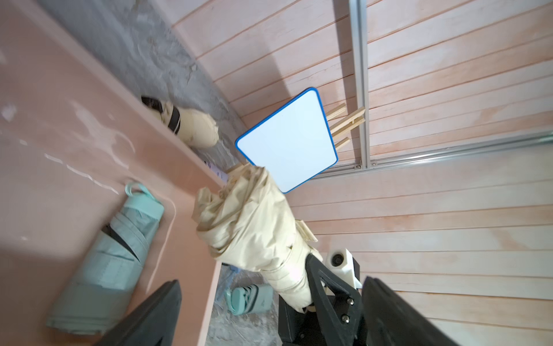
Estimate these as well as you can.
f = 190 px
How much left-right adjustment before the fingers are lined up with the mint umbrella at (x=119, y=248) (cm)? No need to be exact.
19 left

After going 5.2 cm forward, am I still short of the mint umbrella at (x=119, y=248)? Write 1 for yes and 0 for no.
1

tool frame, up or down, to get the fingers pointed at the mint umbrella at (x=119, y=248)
down

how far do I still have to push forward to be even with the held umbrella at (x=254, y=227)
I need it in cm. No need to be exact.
6

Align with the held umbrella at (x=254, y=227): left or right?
left

